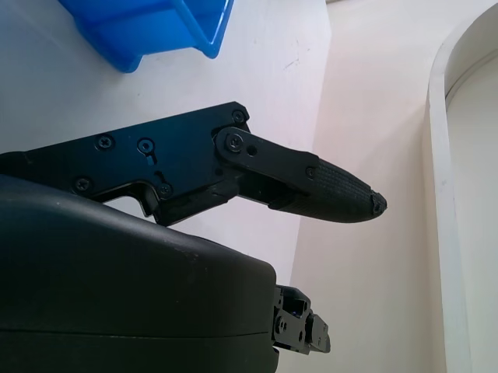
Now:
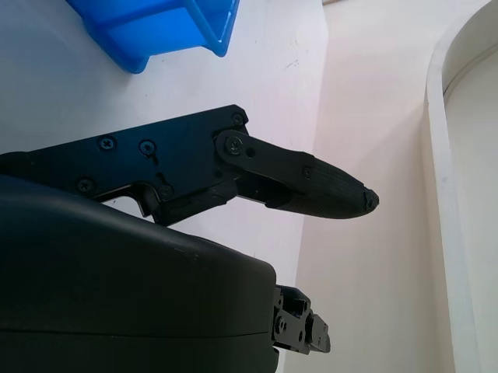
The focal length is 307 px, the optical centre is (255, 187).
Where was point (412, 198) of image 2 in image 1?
[410, 200]
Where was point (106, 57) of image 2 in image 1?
[99, 56]
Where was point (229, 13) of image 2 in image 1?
[222, 14]
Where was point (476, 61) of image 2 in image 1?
[480, 63]
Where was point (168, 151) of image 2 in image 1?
moved
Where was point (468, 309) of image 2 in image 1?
[462, 314]
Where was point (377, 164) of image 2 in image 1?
[376, 165]
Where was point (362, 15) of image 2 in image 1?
[366, 14]
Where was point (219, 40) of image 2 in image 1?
[210, 42]
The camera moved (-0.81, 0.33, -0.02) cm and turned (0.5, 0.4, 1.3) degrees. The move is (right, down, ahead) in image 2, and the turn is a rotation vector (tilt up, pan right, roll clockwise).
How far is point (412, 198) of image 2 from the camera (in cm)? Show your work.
In image 1: (410, 200)
Lens distortion: small
With the camera's turn undone = (410, 200) rotated by (-0.5, -0.4, -1.3) degrees = (408, 199)
Disparity in x = 408 - 412 = -4 px, too small to triangulate
Depth by eye ≈ 69.0 cm
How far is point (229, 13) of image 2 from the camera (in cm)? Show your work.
In image 1: (222, 14)
Lens distortion: small
With the camera's turn undone = (222, 14) rotated by (-0.5, -0.4, -1.3) degrees = (216, 18)
Disparity in x = 216 - 229 = -13 px
Pixels from centre = 216 - 255 = -39 px
Depth = (focal length × move right - pixels from centre × move ahead) / disparity = (307 × (-0.81) - (-39) × (-0.02)) / (-13) = (-248.67 - 0.78) / (-13) = -249.45 / (-13) = 19.2 cm
